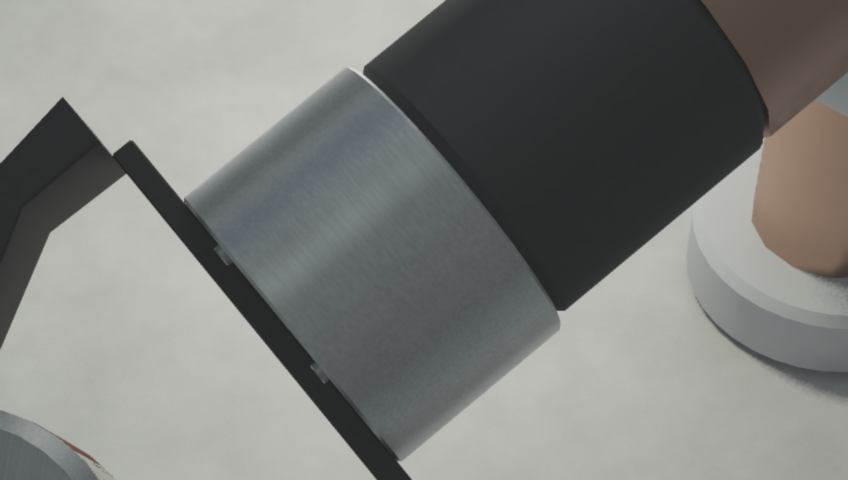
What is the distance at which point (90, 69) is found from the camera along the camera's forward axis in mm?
1011

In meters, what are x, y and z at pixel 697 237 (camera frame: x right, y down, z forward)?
(0.118, -0.001, 0.892)

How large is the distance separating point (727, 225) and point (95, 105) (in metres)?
0.31

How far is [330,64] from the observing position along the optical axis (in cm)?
101.6

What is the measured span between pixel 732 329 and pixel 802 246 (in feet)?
0.16

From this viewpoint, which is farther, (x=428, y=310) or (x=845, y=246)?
(x=845, y=246)

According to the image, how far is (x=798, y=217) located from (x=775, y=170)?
2.2 centimetres

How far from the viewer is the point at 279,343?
18.04 inches

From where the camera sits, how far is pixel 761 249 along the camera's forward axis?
2.896 feet

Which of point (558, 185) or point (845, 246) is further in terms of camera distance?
point (845, 246)

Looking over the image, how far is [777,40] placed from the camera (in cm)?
44.6

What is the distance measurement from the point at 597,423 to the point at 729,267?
87mm

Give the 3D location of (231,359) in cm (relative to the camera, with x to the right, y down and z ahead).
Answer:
(-8.2, 5.1, 88.2)

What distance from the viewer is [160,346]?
887 mm

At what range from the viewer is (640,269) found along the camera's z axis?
3.025 feet

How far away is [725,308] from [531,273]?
17.94 inches

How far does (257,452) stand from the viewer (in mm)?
847

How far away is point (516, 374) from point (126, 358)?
16.6 centimetres

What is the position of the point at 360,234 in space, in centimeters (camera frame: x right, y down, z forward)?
(-1.3, -0.1, 43.1)

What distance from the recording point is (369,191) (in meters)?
0.43

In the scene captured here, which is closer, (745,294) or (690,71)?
(690,71)
